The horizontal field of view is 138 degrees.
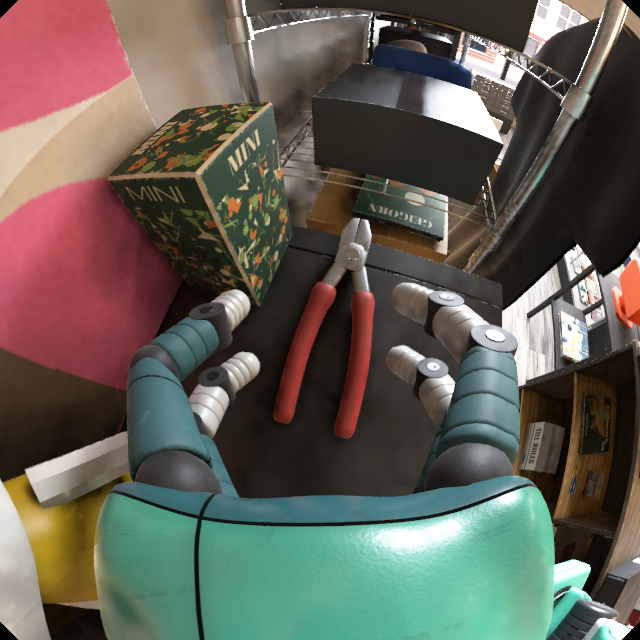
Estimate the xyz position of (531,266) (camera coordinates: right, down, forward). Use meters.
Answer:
(0.346, -0.087, 0.331)

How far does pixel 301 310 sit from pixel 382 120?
33.1 cm

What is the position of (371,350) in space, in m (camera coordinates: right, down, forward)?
(0.037, 0.022, 0.186)

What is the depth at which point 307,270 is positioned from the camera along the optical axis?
213mm

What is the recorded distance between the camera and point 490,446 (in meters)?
0.040

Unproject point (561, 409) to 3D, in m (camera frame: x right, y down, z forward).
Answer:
(1.714, 0.635, 1.250)

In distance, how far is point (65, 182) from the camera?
77 millimetres

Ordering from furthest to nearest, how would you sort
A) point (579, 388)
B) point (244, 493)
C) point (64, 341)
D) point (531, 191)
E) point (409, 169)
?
point (579, 388), point (409, 169), point (531, 191), point (244, 493), point (64, 341)

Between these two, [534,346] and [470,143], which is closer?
[470,143]

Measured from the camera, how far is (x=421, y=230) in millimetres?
520

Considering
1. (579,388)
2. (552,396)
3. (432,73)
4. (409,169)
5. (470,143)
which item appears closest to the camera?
(470,143)

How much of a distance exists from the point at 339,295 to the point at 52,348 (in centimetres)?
20.2

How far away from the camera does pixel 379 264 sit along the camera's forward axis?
214mm

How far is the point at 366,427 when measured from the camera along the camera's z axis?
166 millimetres

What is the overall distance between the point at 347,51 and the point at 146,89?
0.989 metres

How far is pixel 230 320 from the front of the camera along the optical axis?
109 mm

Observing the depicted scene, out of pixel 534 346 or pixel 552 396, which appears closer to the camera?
pixel 552 396

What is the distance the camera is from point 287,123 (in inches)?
19.84

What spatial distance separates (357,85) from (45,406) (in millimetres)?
563

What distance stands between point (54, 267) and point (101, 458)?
0.100 metres

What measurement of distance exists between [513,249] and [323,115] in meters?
0.397

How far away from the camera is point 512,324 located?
5.285 feet

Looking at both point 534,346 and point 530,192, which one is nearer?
point 530,192
